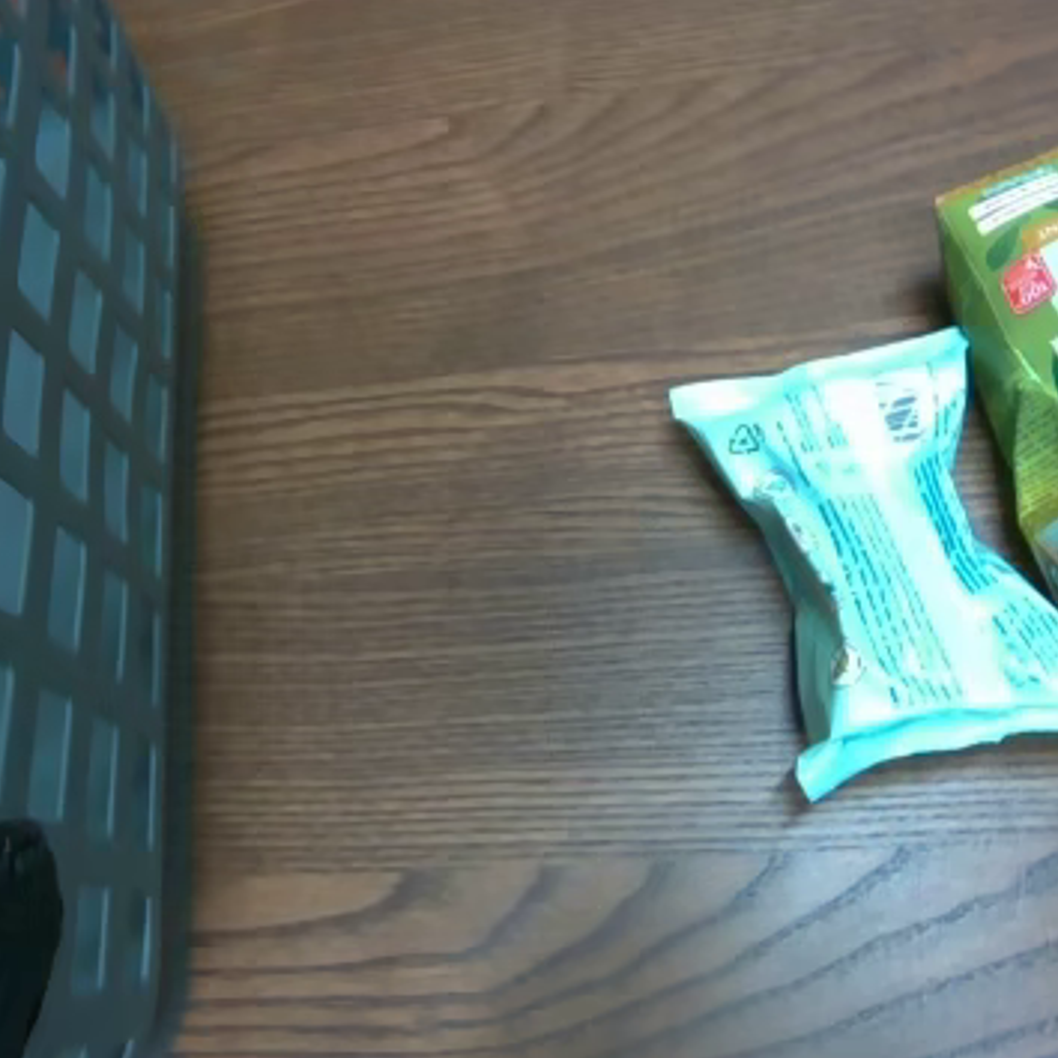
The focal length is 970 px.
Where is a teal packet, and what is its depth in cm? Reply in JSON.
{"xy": [945, 664], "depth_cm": 23.7}
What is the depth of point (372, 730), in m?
0.29
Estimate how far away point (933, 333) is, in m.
0.32
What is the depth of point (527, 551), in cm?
30.7
